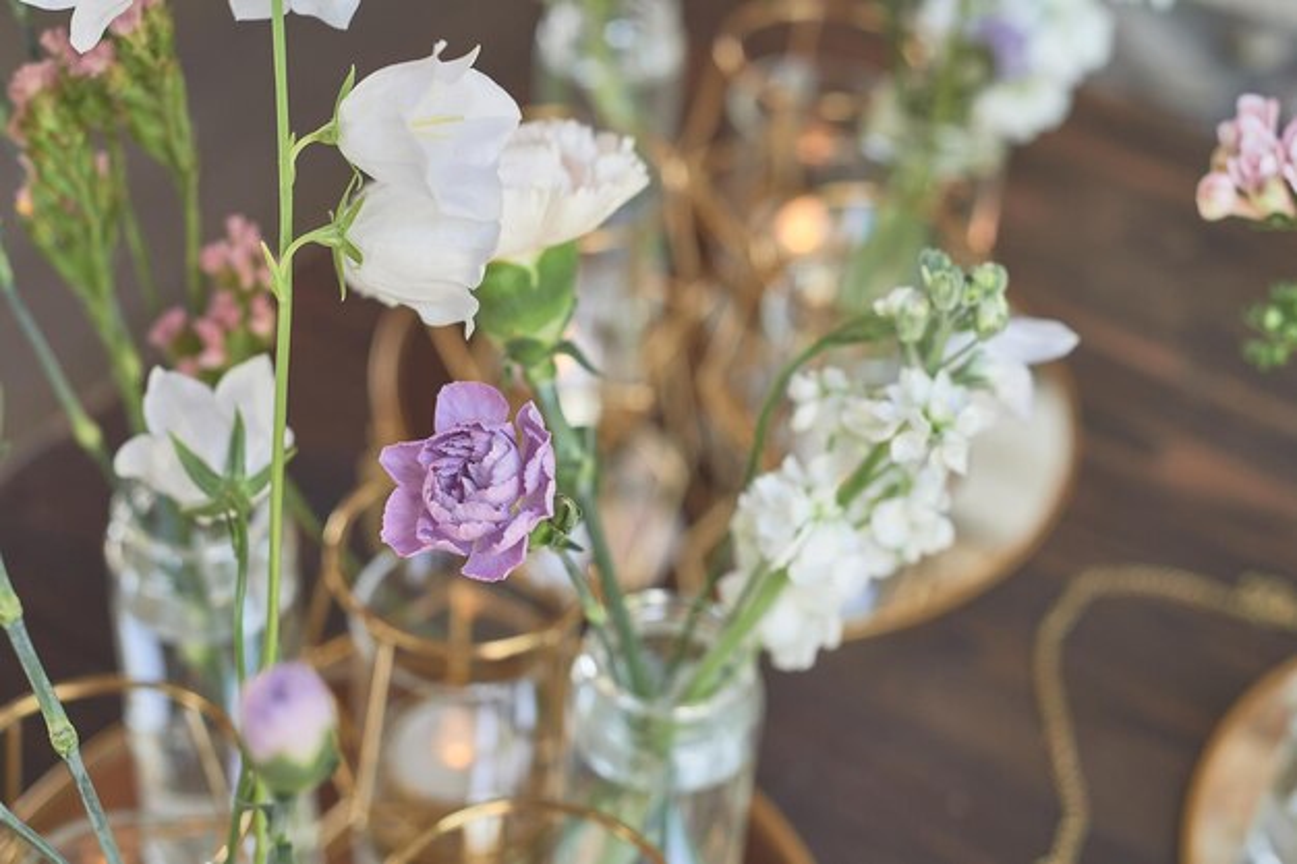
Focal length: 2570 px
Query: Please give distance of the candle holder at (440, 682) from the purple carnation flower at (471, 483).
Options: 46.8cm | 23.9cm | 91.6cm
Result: 23.9cm
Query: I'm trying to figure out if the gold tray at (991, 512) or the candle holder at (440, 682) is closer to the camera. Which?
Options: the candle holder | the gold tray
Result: the candle holder
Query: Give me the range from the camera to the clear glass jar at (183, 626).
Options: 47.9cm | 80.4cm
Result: 80.4cm
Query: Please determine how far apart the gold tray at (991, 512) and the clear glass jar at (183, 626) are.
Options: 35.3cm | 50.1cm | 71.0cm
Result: 35.3cm
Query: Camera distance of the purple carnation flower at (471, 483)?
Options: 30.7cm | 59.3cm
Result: 59.3cm
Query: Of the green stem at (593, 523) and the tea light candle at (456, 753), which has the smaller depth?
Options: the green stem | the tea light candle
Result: the green stem
